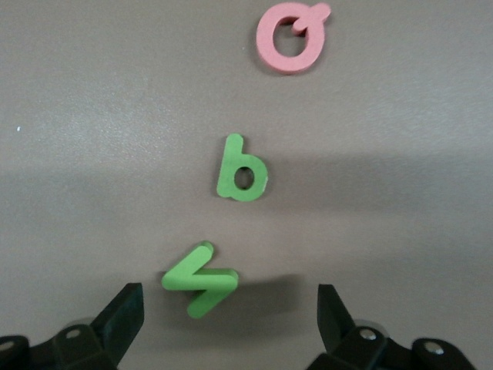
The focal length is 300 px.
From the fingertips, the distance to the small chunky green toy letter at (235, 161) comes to 77 mm.
